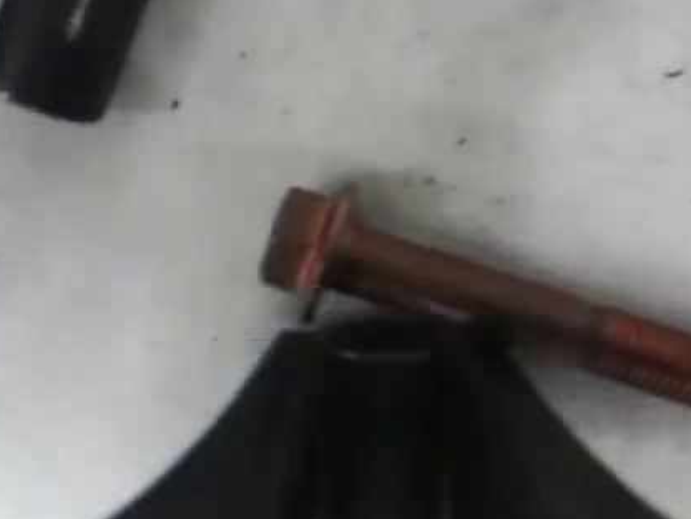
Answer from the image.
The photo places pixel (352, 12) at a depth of 11 centimetres.
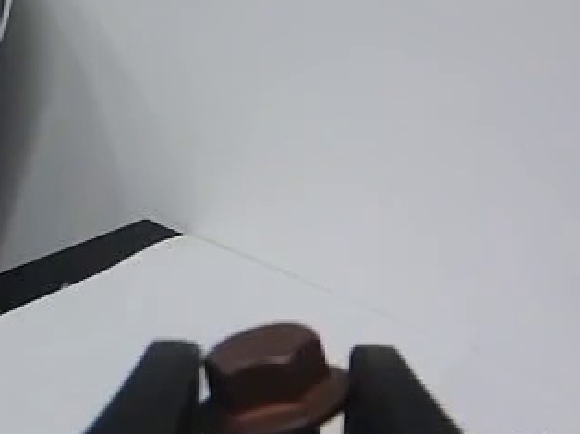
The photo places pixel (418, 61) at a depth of 66 centimetres.
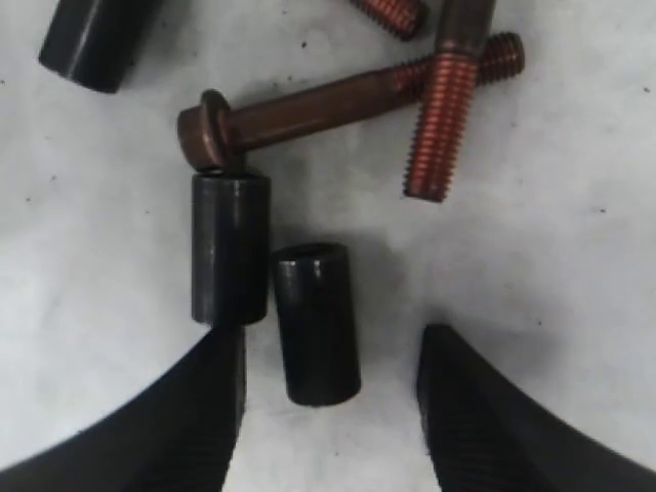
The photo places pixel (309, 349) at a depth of 11 centimetres.
